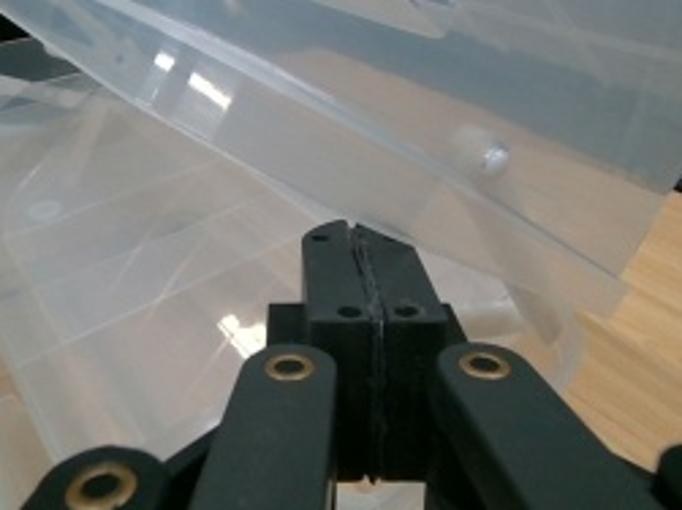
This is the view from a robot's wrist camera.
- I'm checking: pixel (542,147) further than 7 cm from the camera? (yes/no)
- yes
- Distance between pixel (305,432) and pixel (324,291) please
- around 3.0 cm
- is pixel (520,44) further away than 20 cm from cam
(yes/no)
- no
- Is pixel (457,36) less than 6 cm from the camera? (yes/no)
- no
